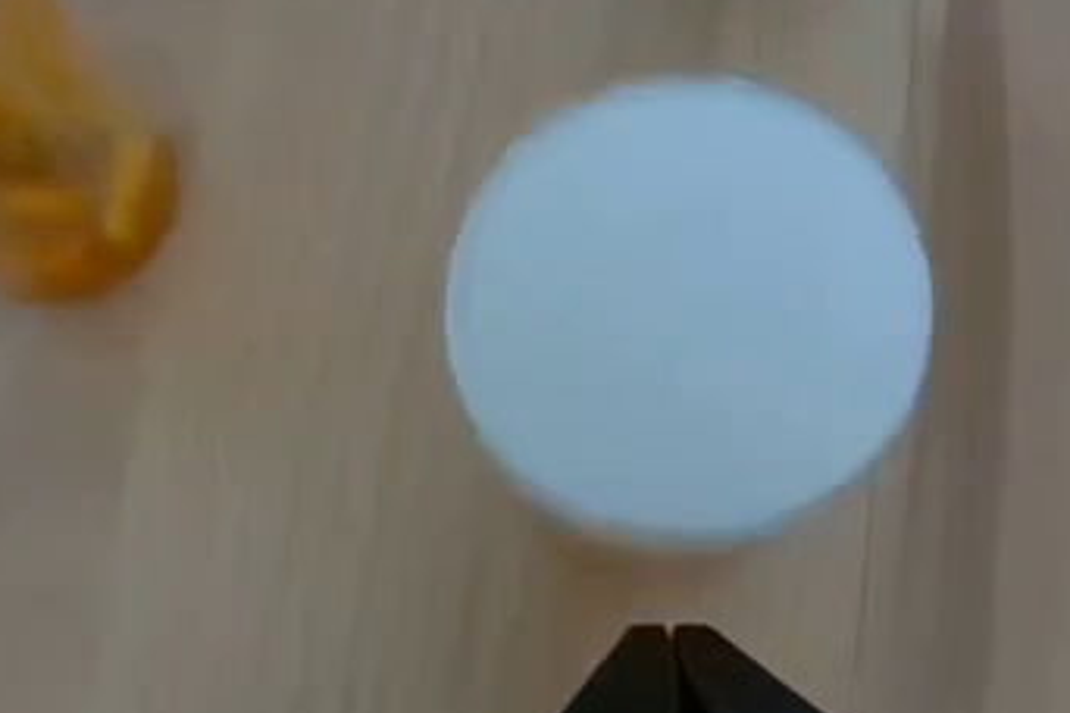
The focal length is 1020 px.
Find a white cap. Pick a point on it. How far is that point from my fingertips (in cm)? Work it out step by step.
Where the fingertips would meet: at (683, 685), depth ≈ 11.0 cm
White cap: at (689, 267), depth ≈ 9.2 cm
Forward = object depth − fingertip depth = 9.2 − 11.0 = -1.8 cm
Right of the fingertips ≈ -0.1 cm
Down from the fingertips ≈ -4.1 cm
Total distance = √(forward² + right² + down²) = √((-1.8)² + (-0.1)² + (-4.1)²) = 4.5 cm
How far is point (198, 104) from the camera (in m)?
0.164
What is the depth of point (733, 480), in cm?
8.9
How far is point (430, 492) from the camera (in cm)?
15.5
